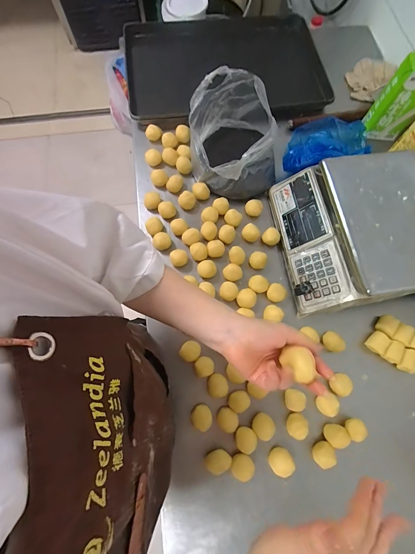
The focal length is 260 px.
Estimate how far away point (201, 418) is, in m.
0.508
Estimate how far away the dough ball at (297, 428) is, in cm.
51.4
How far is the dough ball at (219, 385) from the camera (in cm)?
54.6
